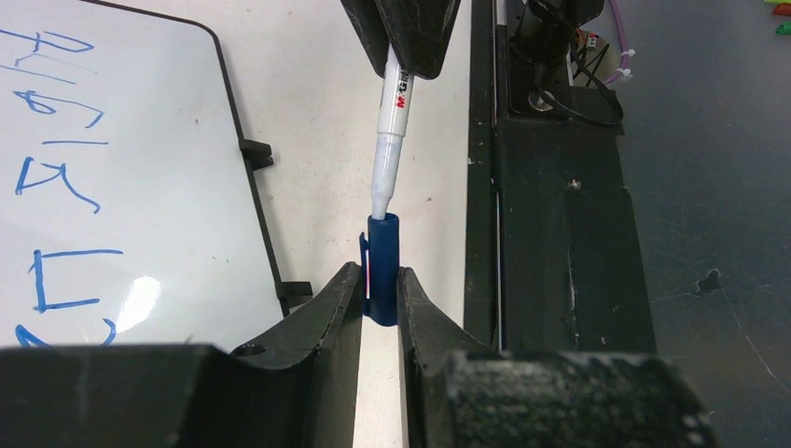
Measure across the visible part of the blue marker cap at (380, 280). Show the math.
Real span ≈ 3.8 cm
Opposite edges: (379, 220), (381, 325)
Span in pixels = sqrt((381 - 379)^2 + (325 - 220)^2) = 105 px
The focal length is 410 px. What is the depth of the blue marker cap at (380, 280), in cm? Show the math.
Distance from the camera = focal length * real span / span in pixels = 410 * 3.8 / 105 = 14.8 cm
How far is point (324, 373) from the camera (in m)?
0.07
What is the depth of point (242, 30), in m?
0.49
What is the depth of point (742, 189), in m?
0.41
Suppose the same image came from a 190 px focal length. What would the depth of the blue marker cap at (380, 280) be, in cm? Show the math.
Distance from the camera = focal length * real span / span in pixels = 190 * 3.8 / 105 = 6.9 cm
